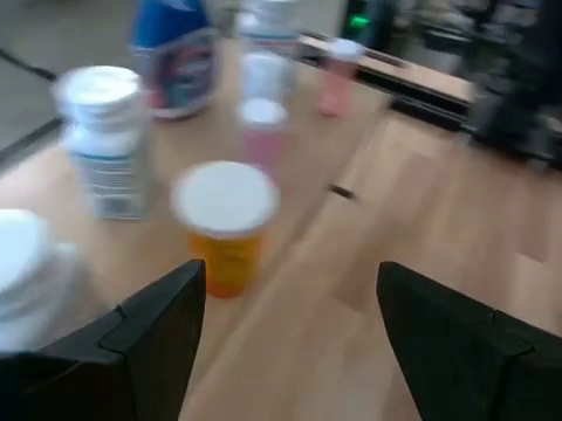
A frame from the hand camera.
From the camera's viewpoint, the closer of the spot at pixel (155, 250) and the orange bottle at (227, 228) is the orange bottle at (227, 228).
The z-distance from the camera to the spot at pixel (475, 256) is 45 cm.
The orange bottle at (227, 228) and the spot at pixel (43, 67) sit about 254 cm from each other.
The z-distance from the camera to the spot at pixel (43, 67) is 214 cm.
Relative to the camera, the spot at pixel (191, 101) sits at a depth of 31 cm.
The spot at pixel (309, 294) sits 39 cm from the camera.
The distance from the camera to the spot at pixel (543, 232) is 49 cm.
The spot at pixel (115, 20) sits 262 cm from the camera.
